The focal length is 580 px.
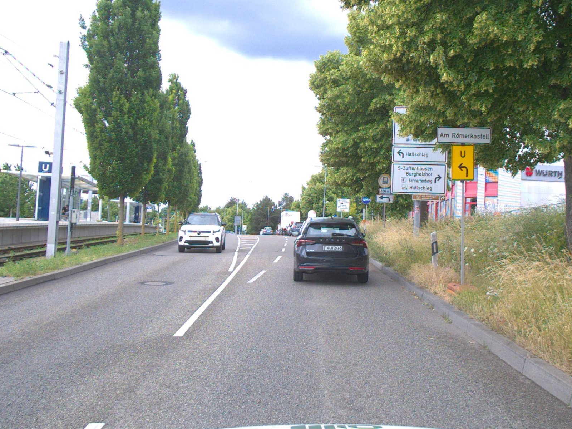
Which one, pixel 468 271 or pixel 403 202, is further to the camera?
pixel 403 202

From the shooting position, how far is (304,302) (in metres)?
10.2

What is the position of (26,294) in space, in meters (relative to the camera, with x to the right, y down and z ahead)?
(-4.71, 1.38, 10.68)

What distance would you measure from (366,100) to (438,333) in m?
17.7

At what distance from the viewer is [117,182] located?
25.2 meters

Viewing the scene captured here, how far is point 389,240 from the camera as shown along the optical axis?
58.3ft

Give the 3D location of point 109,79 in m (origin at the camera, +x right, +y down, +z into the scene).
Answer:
(-7.43, -5.43, 24.61)

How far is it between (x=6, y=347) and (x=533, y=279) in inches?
236

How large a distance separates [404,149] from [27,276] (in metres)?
14.0

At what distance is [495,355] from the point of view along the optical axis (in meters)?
6.45

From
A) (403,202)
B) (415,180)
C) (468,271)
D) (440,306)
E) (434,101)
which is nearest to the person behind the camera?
(440,306)

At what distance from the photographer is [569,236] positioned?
36.6ft

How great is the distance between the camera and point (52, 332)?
24.5ft

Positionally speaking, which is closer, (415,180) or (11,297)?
(11,297)

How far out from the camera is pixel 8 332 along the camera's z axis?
7.46 meters

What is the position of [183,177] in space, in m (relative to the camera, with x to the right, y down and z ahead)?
(-7.33, -2.56, 41.83)

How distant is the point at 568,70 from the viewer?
975 centimetres

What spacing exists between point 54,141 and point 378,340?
698 inches

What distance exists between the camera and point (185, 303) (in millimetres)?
10058

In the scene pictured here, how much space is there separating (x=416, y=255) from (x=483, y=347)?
7.72 meters

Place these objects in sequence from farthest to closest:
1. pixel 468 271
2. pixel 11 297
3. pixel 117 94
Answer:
pixel 117 94 → pixel 468 271 → pixel 11 297

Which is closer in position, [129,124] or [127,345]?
[127,345]

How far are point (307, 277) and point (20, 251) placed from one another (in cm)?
1662
